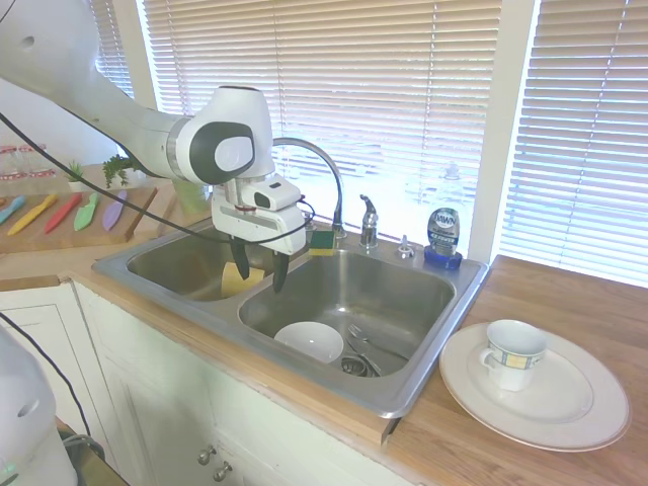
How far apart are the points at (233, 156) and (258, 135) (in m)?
0.07
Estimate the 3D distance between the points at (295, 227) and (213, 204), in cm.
18.7
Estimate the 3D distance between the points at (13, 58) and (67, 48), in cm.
4.1
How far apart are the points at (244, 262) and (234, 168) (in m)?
0.25
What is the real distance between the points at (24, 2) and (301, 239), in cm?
42.9
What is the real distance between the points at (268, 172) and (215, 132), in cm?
12.8
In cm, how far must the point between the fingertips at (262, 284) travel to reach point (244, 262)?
5.4
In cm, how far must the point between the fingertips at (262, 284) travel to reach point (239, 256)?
6.8
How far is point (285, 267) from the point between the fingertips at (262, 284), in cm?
7.6
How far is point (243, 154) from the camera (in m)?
0.55
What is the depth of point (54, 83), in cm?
36.2
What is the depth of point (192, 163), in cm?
51.4
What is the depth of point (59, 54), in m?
0.34
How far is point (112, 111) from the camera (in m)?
0.51
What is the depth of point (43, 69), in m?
0.34
